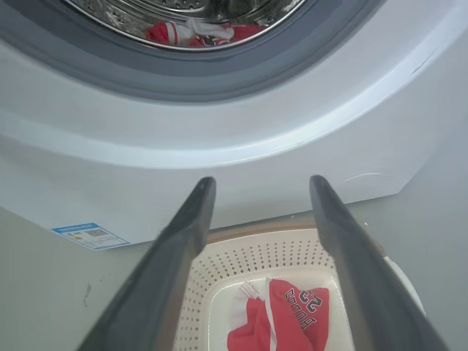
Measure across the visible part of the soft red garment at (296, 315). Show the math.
Physical size: about 12.6 cm
Edges: (247, 315), (328, 315)
Size in pixels = 328 - 247 = 81 px
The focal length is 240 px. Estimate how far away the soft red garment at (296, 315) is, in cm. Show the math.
Distance = focal length * physical size / size in pixels = 240 * 12.6 / 81 = 37.3 cm
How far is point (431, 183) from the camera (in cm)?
52.7
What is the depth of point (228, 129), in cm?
27.6
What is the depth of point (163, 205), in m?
0.351
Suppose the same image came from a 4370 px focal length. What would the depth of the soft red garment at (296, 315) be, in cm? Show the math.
Distance = focal length * physical size / size in pixels = 4370 * 12.6 / 81 = 679.8 cm
